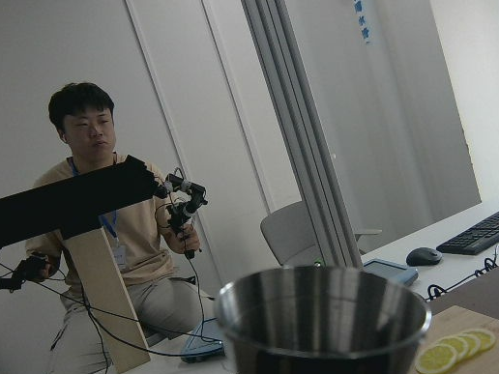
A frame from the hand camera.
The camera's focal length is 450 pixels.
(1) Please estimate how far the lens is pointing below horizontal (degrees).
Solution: About 4°
